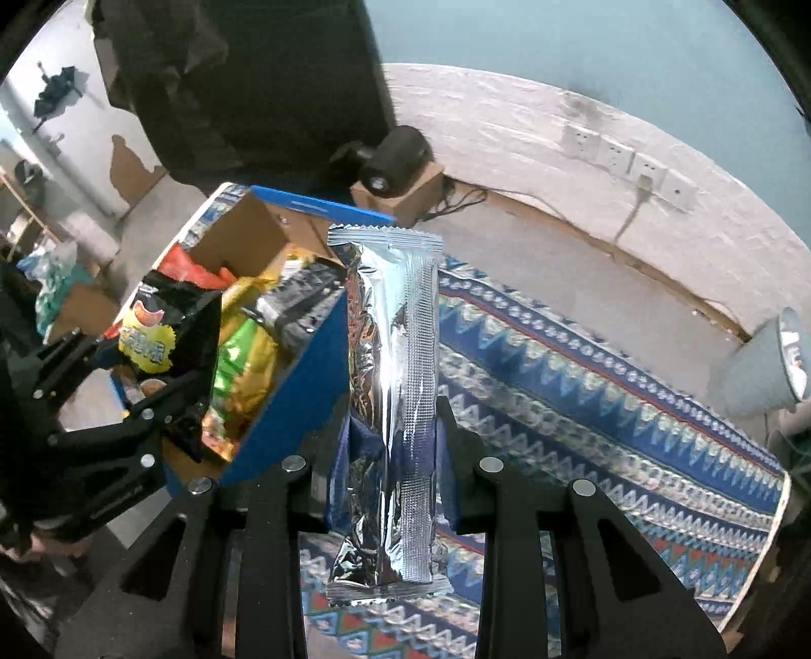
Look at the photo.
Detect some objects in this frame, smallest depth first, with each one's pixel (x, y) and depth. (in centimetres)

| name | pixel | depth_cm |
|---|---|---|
| black snack package | [291, 310] | 26.4 |
| red snack bag | [176, 265] | 28.0 |
| blue cardboard box | [243, 230] | 36.1 |
| white wall socket | [616, 157] | 48.7 |
| white wall socket | [580, 142] | 52.5 |
| black cylindrical speaker | [403, 154] | 76.0 |
| brown cardboard box | [426, 191] | 84.4 |

